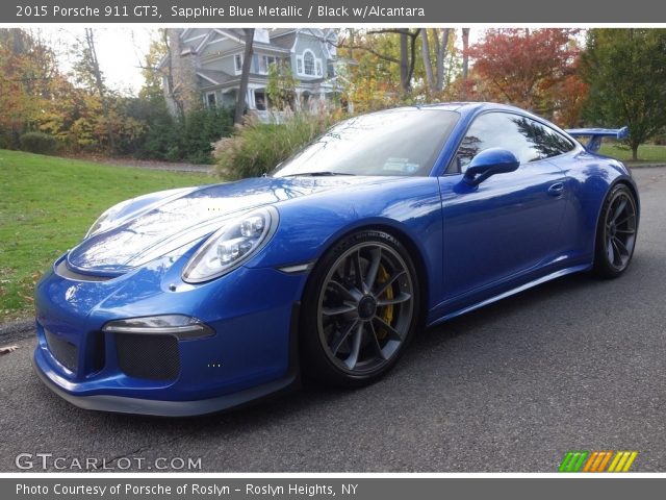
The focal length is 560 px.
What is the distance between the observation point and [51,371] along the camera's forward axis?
8.08ft

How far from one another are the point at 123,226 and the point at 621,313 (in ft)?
9.80

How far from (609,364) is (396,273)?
3.71 feet

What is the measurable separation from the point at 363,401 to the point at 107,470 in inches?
41.3

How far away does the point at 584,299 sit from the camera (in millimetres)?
3809

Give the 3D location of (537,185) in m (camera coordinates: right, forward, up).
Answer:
(1.26, 3.47, 0.40)

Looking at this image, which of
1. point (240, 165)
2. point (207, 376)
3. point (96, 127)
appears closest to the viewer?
point (207, 376)

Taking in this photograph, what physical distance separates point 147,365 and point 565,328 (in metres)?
2.34

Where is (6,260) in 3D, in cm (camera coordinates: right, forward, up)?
(-313, 539, -10)

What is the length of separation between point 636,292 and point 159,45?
141 feet

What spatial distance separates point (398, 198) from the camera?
2.74m

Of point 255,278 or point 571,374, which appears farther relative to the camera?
point 571,374

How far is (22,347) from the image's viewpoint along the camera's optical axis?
11.3 feet

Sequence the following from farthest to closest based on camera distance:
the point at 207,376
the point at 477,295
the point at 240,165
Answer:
the point at 240,165 → the point at 477,295 → the point at 207,376

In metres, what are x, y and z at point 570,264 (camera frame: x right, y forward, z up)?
(1.64, 3.89, -0.10)

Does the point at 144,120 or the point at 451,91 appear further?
the point at 144,120

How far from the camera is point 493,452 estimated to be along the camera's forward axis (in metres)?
2.02

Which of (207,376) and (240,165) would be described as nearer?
(207,376)

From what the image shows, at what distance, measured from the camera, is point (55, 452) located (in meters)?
2.17

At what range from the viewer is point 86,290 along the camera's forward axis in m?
2.32

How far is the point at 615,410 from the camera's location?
7.48 feet

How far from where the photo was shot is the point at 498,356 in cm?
289

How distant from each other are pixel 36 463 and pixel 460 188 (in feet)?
7.57
